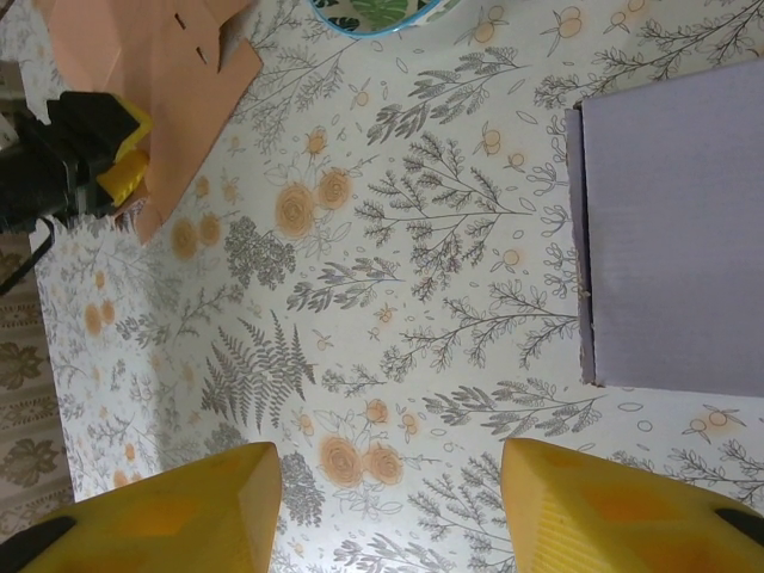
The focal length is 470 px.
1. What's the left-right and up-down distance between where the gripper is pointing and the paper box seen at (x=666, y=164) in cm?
Right: 11.7 cm / up: 3.6 cm.
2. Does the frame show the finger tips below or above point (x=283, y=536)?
Above.
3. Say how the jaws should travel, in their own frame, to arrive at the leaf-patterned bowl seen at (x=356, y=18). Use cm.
Left: 1.6 cm / up: 9.8 cm / forward: 23.4 cm.
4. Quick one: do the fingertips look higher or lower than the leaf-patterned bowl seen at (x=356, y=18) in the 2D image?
Lower.
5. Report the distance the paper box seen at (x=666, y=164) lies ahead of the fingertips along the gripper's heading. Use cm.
12.6 cm.
